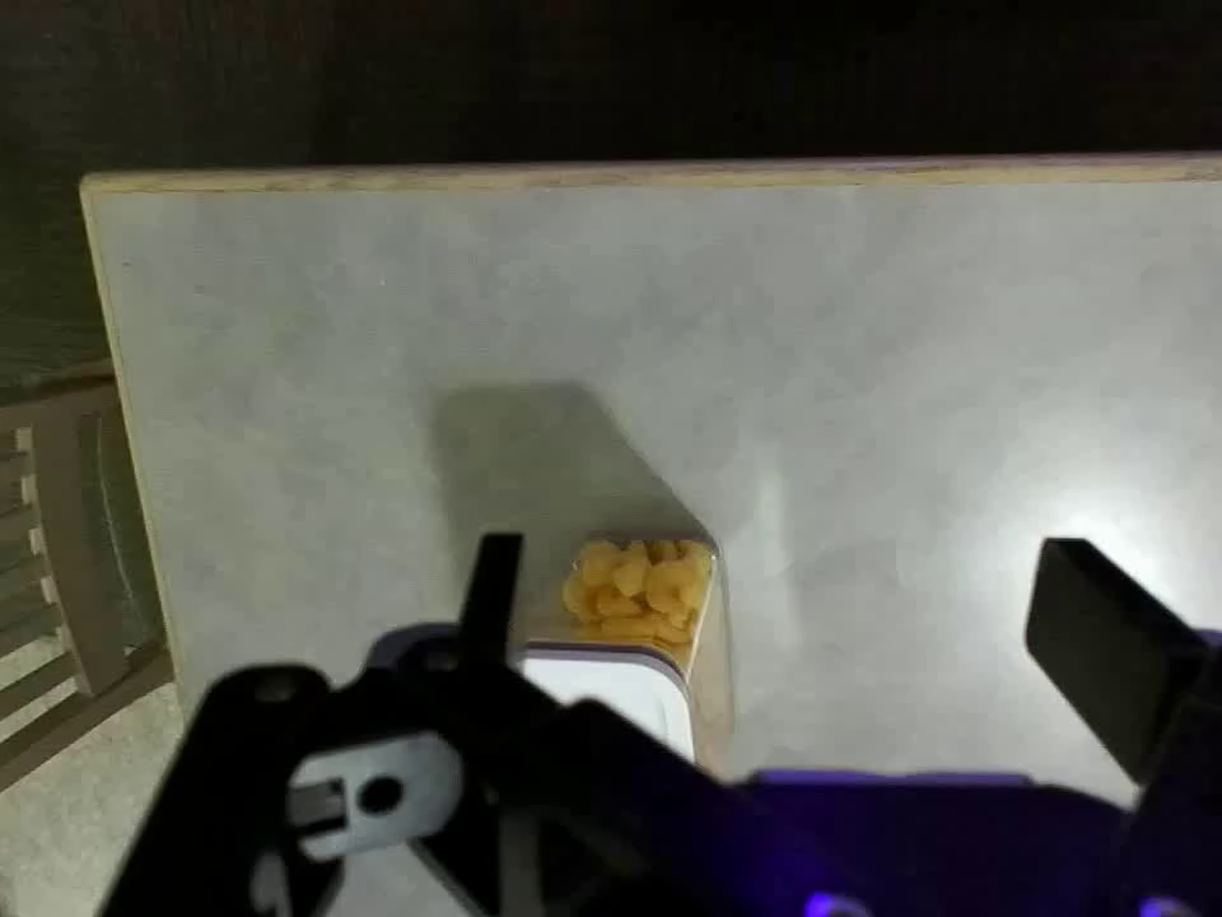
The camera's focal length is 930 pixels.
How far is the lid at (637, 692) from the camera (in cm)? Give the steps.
Real size ≈ 7.4 cm
Endpoints: (541, 648), (691, 717)
Size in the image = √((691 - 541)² + (717 - 648)²) = 165 px
Distance from the camera = focal length × real size / size in the image = 930 × 7.4 / 165 = 41.7 cm
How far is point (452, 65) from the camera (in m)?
1.205
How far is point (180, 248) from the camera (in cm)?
57.9
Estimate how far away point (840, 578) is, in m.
0.545
